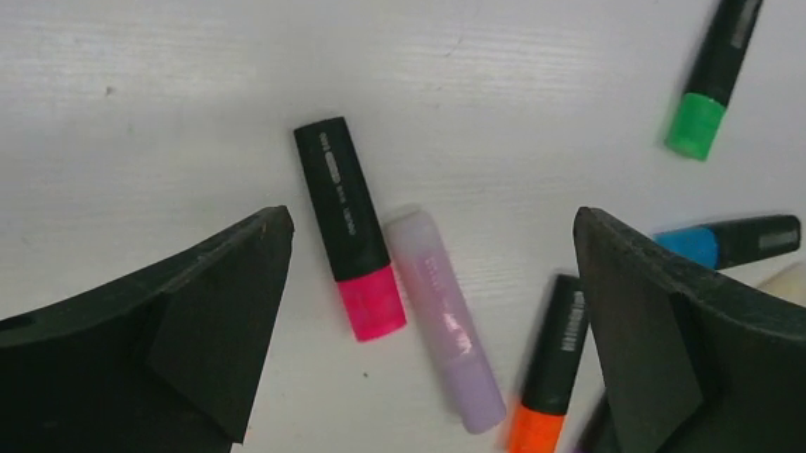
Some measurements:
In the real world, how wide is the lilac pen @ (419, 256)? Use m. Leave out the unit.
0.025

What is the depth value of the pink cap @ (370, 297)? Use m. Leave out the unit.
0.255

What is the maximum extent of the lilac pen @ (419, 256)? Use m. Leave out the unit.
0.117

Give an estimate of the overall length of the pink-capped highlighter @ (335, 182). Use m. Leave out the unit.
0.104

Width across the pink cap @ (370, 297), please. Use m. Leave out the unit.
0.025

